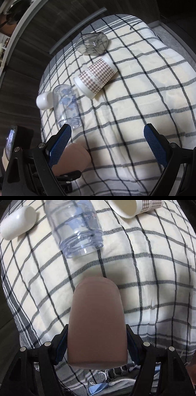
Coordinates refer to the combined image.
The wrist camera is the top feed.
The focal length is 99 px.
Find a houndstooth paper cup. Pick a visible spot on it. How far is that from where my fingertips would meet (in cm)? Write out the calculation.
Where the fingertips would meet: pixel (108, 124), depth ≈ 12.9 cm
Houndstooth paper cup: pixel (96, 77), depth ≈ 20.7 cm
Ahead = object depth - fingertip depth = 20.7 - 12.9 = 7.8 cm
Right of the fingertips ≈ -2.4 cm
Down from the fingertips ≈ -7.9 cm
Total distance = sqrt(ahead^2 + right^2 + down^2) = sqrt(7.8^2 + (-2.4)^2 + (-7.9)^2) = 11.4 cm
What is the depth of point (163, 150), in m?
0.063
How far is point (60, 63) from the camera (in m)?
0.397
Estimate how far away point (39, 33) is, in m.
0.474
